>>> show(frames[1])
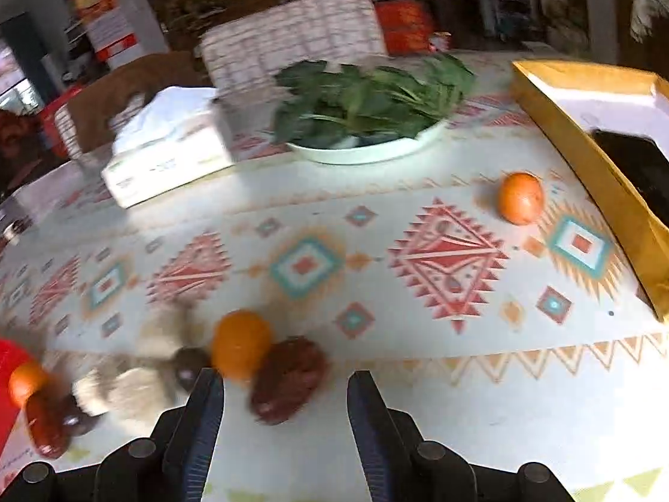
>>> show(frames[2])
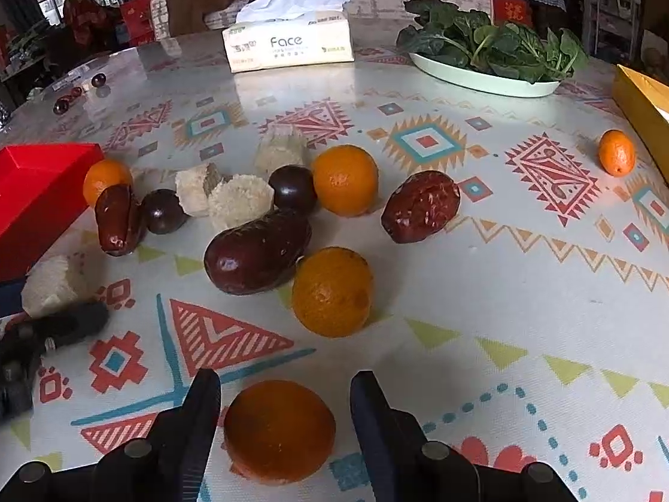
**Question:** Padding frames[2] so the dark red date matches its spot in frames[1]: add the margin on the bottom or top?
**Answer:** top

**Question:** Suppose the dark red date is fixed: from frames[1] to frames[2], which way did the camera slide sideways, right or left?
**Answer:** left

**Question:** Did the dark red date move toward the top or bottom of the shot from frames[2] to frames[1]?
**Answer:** bottom

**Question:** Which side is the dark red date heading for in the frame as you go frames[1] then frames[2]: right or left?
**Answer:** right

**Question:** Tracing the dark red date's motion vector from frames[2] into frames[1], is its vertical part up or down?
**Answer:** down

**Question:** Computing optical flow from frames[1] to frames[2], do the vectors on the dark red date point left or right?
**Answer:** right

